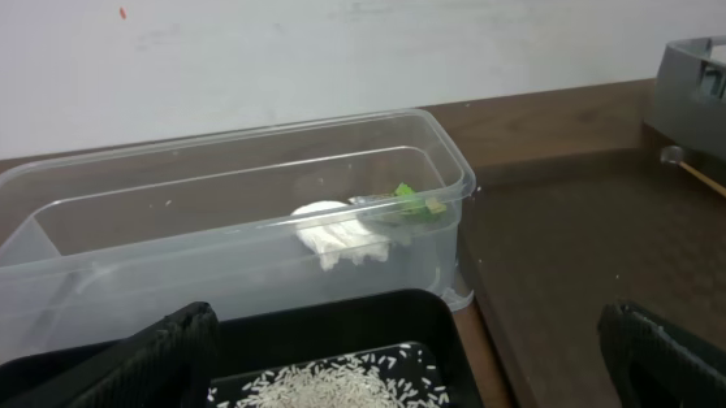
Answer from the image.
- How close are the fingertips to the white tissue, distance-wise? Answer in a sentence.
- The white tissue sits 16.8 centimetres from the gripper's fingertips.
